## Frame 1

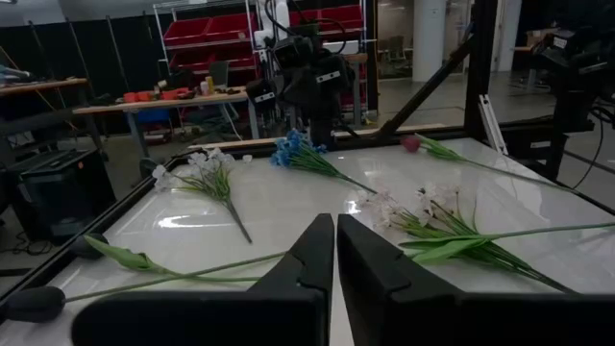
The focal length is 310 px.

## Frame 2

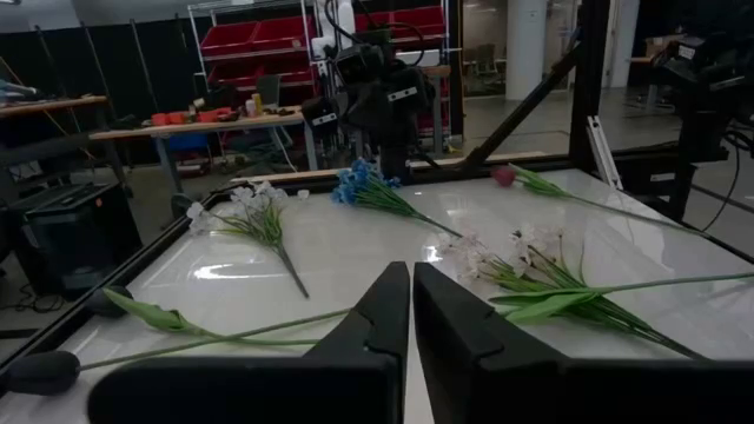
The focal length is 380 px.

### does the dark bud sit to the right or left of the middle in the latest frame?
left

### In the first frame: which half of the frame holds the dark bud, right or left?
left

